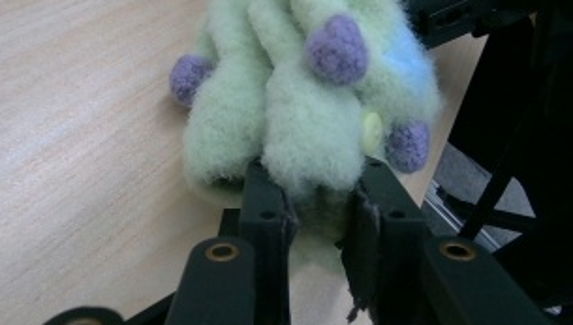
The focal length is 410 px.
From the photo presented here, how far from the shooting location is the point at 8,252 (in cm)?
9.3

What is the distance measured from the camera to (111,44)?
0.129 m

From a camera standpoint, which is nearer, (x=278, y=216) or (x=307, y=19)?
(x=278, y=216)

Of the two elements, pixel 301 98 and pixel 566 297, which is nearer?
pixel 301 98

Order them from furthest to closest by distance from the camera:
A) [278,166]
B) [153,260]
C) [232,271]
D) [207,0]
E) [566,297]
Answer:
[566,297] > [207,0] > [153,260] > [278,166] > [232,271]

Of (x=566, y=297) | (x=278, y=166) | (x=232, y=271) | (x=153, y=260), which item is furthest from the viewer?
(x=566, y=297)

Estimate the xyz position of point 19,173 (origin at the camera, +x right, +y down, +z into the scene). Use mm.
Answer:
(-67, 3, 101)

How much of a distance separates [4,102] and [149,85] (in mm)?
40

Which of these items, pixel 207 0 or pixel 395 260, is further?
pixel 207 0

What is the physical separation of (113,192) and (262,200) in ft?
0.172

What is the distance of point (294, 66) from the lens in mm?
93

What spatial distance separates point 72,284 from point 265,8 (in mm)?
83

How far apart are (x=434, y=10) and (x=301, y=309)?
0.104 meters

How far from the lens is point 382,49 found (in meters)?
0.095

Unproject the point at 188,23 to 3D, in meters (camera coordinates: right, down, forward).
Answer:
(-0.036, -0.051, 0.149)

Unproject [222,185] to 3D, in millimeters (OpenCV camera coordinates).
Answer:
(-16, 6, 102)

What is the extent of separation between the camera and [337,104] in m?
0.090

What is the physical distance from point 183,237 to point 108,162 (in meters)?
0.030

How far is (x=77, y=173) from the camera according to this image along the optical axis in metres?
0.108

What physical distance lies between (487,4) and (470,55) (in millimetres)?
128

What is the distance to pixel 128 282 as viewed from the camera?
104mm

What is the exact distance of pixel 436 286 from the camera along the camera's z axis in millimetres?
61

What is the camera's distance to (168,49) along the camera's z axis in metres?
0.140
